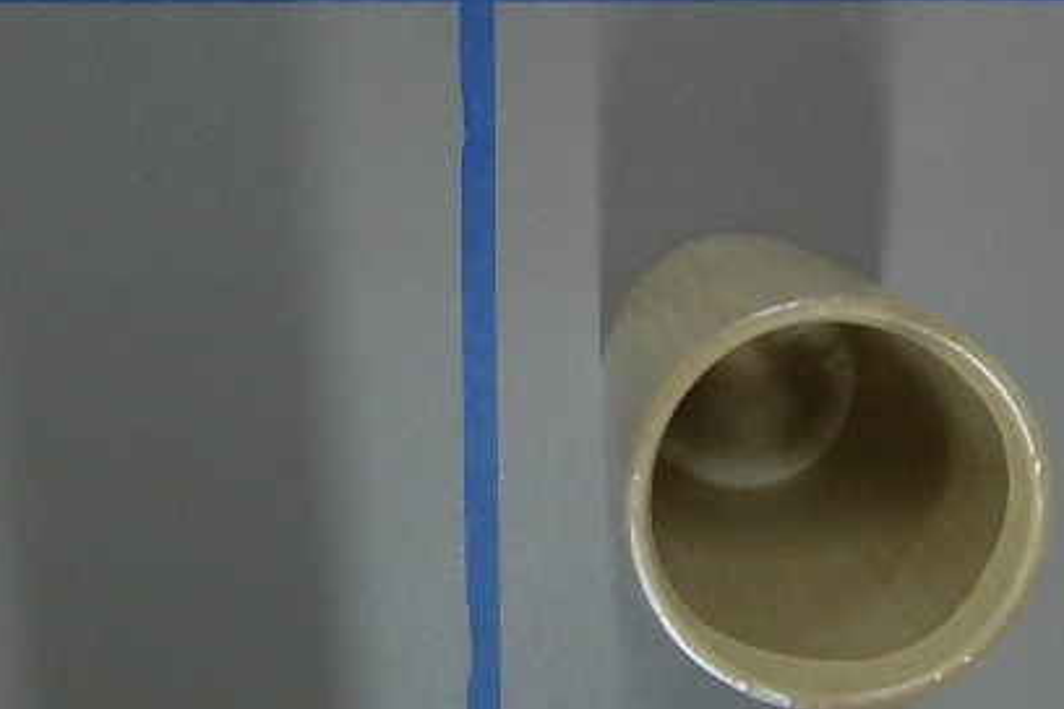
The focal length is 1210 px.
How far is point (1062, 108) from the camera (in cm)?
34.8
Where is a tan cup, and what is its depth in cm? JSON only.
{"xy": [835, 470], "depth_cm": 33.3}
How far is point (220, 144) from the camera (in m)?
0.337
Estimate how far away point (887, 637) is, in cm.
24.9
